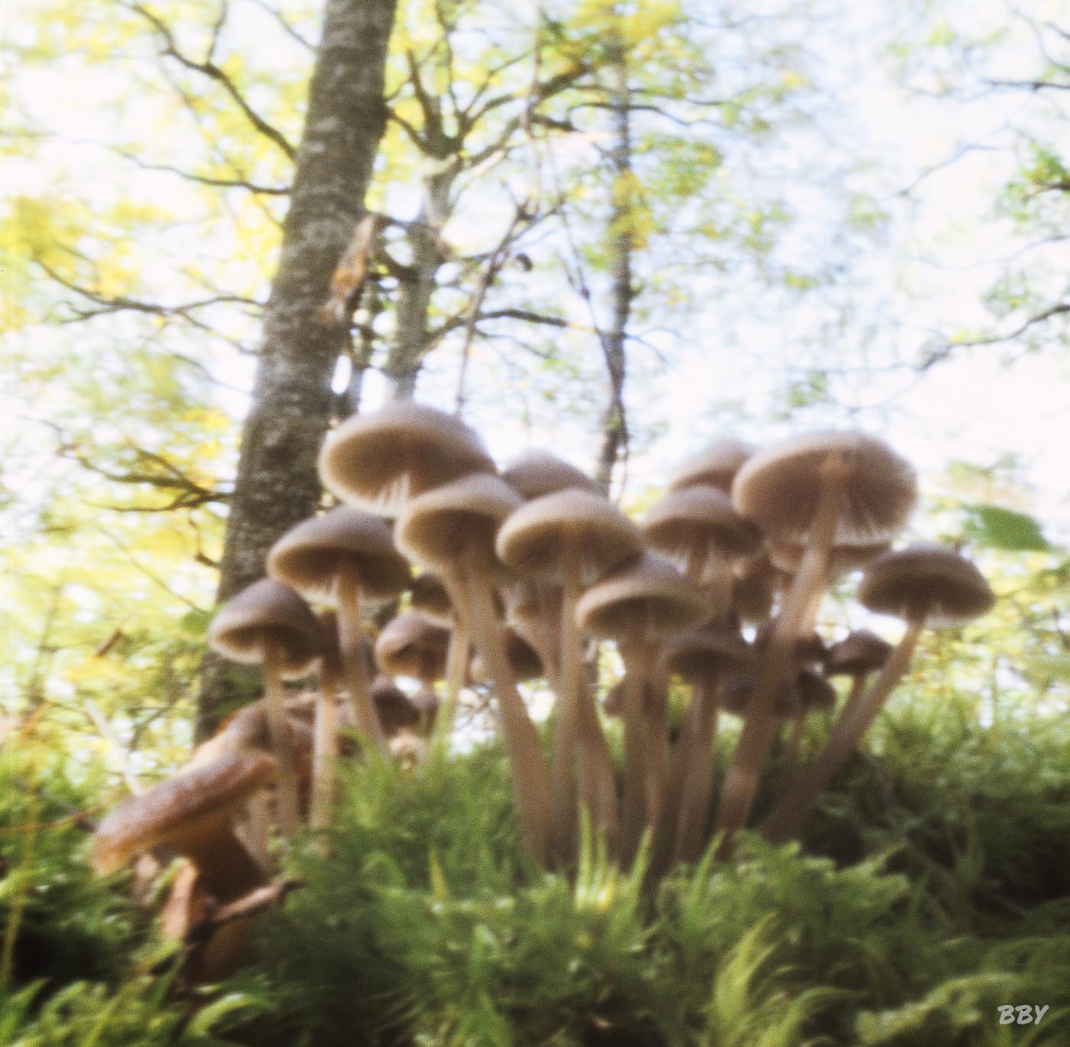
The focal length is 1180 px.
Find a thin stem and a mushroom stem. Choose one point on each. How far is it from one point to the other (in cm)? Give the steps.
Thin stem: at (510, 714), depth ≈ 22.5 cm
Mushroom stem: at (780, 661), depth ≈ 23.2 cm
Offset across the image ≈ 5.4 cm
Depth offset = 23.2 − 22.5 = 0.7 cm
Distance = √(offset across the image² + depth offset²) = √(5.4² + 0.7²) = 5.4 cm
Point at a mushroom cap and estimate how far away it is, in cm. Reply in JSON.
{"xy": [179, 808], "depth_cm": 18.3}
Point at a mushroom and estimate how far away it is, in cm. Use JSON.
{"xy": [820, 519], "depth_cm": 23.9}
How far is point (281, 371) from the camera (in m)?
0.342
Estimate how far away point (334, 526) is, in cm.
23.9
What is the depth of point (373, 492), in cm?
26.6
